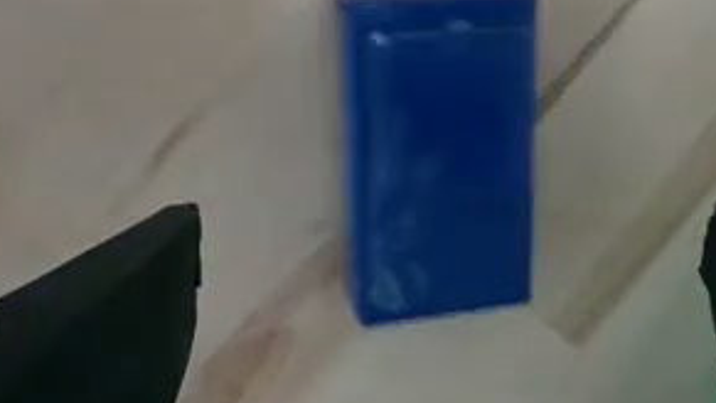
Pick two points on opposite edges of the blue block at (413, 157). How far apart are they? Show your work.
True span ≈ 3.5 cm
Opposite edges: (344, 159), (533, 154)
Span in pixels = √((533 - 344)² + (159 - 154)²) = 189 px
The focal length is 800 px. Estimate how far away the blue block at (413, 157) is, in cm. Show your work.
Depth = focal length × true span / span in pixels = 800 × 3.5 / 189 = 14.8 cm
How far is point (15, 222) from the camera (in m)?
0.144
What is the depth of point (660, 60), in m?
0.163
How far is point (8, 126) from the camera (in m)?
0.140
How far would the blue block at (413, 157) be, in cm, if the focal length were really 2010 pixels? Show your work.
Depth = focal length × true span / span in pixels = 2010 × 3.5 / 189 = 37.2 cm
